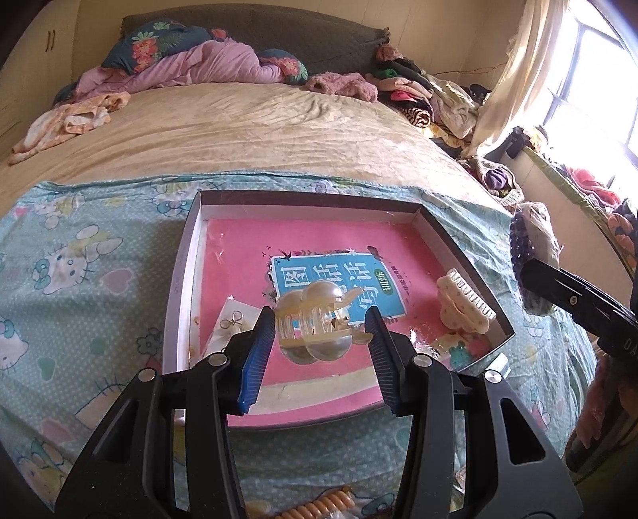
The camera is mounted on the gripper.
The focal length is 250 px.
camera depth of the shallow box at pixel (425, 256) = 30.3 centimeters
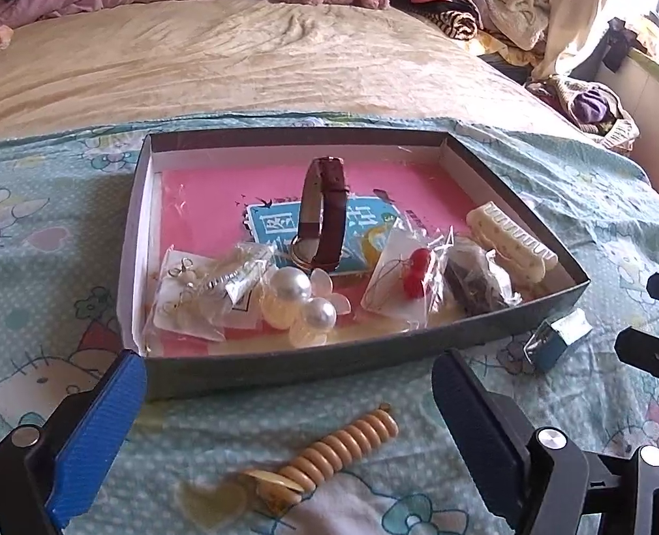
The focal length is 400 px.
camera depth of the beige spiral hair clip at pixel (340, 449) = 17.3 centimeters
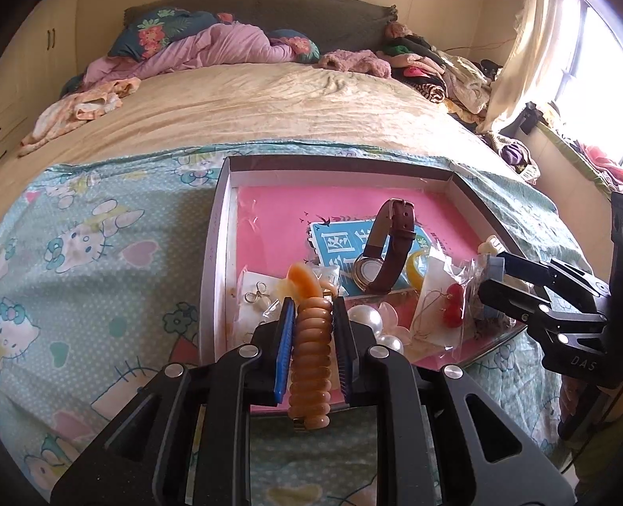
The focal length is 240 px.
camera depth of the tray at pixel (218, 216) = 17.7 centimeters
